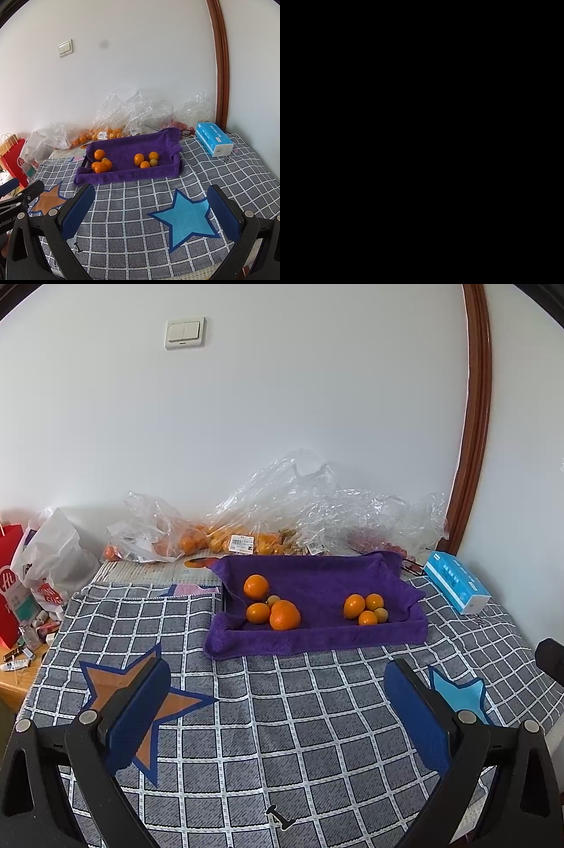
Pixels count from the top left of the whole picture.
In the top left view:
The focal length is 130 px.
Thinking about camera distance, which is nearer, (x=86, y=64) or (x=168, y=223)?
(x=168, y=223)

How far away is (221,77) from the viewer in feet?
1.789

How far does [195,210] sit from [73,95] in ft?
2.406

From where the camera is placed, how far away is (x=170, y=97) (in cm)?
64.4

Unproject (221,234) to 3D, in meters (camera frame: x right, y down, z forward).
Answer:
(0.170, 0.204, 0.191)

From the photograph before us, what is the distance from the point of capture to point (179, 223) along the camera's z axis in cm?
24.3

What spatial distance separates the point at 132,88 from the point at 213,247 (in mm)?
679

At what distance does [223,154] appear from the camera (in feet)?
1.317

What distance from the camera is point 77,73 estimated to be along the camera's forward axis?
0.568m

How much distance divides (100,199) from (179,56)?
686mm

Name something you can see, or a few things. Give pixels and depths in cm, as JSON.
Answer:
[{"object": "purple towel", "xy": [131, 144], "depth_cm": 55.2}, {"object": "blue tissue pack", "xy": [214, 138], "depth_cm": 40.1}, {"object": "blue star", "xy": [185, 220], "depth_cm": 24.7}]

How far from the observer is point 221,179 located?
31.8cm

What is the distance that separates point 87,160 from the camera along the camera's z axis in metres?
0.482

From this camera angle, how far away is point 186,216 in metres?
0.253

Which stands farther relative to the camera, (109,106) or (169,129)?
(109,106)

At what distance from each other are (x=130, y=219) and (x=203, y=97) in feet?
1.885

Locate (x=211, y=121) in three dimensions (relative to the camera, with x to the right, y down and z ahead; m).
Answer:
(0.409, -0.112, 0.688)

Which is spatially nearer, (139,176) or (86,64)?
(139,176)
